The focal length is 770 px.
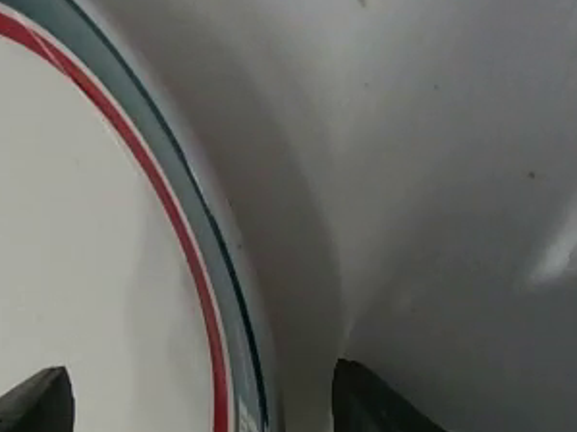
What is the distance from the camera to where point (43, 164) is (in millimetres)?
177

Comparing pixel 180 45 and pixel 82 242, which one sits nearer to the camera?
pixel 180 45

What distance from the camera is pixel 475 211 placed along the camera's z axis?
13.2 centimetres

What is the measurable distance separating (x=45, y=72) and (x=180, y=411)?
0.084 meters

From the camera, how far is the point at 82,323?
187 millimetres

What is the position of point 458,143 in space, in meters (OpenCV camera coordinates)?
(0.028, -0.012, 0.130)

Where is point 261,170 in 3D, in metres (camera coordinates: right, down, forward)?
(-0.006, -0.009, 0.152)

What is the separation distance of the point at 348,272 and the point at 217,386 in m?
0.042

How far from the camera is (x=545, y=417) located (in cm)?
13.3

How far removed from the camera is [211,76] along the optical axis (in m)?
0.153

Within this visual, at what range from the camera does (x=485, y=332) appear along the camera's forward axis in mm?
136

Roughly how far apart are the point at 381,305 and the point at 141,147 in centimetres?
5.7

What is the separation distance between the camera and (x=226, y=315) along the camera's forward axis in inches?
5.84

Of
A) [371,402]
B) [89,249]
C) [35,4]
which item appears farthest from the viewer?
[89,249]

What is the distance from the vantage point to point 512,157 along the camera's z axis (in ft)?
0.415

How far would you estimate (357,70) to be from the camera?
0.448 ft

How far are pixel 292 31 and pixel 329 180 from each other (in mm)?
28

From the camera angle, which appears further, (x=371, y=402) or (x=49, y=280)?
(x=49, y=280)

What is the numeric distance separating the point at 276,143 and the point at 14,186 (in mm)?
75

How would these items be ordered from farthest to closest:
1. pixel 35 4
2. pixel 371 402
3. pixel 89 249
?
pixel 89 249
pixel 35 4
pixel 371 402

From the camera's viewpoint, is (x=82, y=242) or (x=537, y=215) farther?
(x=82, y=242)

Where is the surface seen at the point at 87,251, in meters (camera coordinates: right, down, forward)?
(-0.048, 0.008, 0.178)

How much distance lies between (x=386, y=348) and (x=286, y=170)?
3.9 cm
